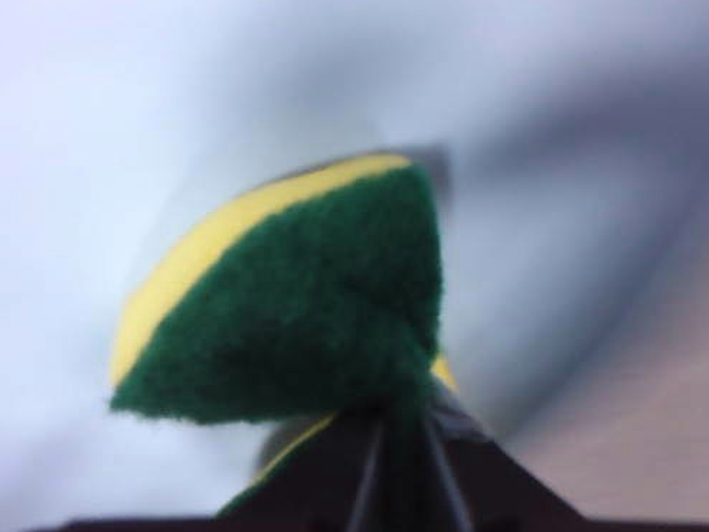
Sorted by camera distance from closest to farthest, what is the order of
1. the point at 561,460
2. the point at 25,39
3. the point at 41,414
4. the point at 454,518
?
the point at 454,518, the point at 25,39, the point at 41,414, the point at 561,460

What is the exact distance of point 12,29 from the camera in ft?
0.52

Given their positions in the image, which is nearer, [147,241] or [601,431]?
[147,241]

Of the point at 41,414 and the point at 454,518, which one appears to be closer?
the point at 454,518

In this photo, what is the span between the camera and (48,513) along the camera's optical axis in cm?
19.0

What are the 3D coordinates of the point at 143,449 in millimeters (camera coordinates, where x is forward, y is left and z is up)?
(193, 61, -53)

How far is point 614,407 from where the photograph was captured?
0.773ft

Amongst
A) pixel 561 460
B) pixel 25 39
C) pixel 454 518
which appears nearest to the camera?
pixel 454 518

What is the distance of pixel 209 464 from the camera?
7.92 inches

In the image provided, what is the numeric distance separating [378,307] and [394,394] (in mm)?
25

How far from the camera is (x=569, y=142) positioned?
20.1 cm

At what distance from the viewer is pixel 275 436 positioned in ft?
0.66

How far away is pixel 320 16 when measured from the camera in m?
0.17

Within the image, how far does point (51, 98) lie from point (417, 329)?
105 mm

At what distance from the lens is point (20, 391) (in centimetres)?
18.0

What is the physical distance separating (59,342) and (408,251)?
3.87 inches

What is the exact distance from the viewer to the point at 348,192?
0.15 m

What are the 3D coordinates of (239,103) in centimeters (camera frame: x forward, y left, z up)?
(17.5, 3.0, 4.3)

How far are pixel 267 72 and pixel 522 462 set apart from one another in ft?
0.51

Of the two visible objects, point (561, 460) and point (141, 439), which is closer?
point (141, 439)

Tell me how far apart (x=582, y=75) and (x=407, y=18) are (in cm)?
5.9

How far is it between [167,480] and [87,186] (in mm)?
89

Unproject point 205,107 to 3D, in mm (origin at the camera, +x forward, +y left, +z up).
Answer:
(173, 39, 41)
